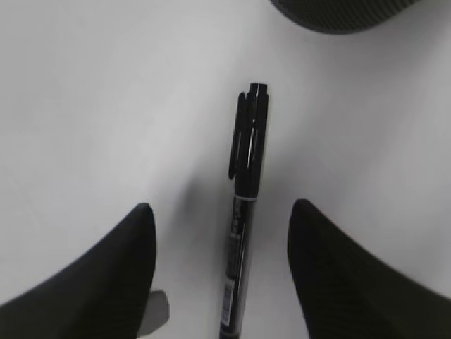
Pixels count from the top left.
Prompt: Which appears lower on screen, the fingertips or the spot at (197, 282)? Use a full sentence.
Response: The spot at (197, 282) is lower in the image.

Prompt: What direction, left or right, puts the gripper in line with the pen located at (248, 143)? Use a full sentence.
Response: Relative to my fingers, the pen located at (248, 143) is on my right.

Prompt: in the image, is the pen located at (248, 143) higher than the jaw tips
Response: Yes.

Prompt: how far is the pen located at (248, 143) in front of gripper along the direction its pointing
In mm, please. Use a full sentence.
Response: Moving straight along its axis, the tool tip reaches the level of the pen located at (248, 143) after 41 millimeters.

